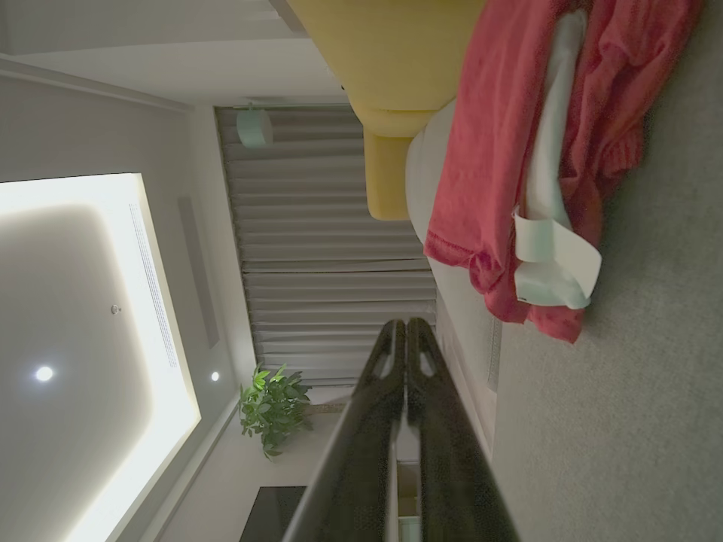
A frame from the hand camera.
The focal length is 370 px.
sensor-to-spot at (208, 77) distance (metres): 2.40
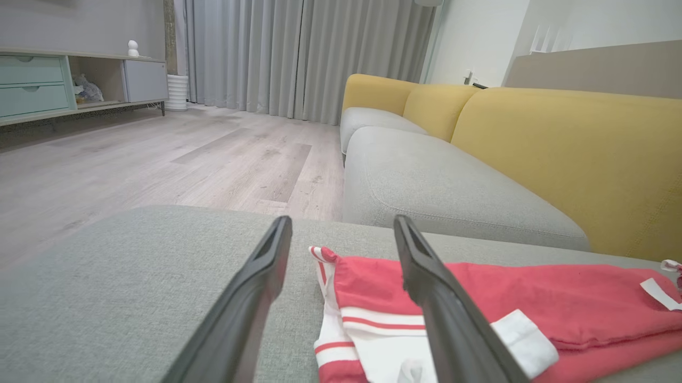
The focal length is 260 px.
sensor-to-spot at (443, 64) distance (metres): 2.62
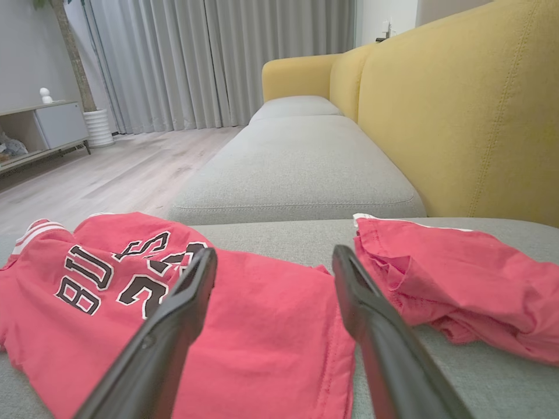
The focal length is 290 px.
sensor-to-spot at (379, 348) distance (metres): 0.07
